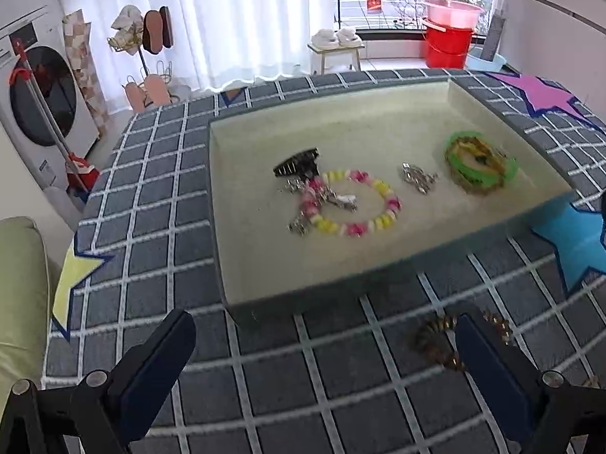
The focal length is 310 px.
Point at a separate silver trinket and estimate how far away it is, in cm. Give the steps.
Pixel: (413, 174)
Edge pixels: (399, 168), (433, 185)
Size in the image = sqrt((433 - 399)^2 + (185 - 168)^2) = 38 px
True size ≈ 3.2 cm
Depth = focal length * true size / size in the image = 310 * 3.2 / 38 = 26.1 cm
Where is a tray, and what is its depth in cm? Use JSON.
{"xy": [272, 270], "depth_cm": 20.8}
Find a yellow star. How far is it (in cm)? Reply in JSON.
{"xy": [77, 265], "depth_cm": 21.7}
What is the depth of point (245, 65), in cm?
165.7
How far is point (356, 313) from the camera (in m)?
0.188
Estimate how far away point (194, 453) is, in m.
0.129
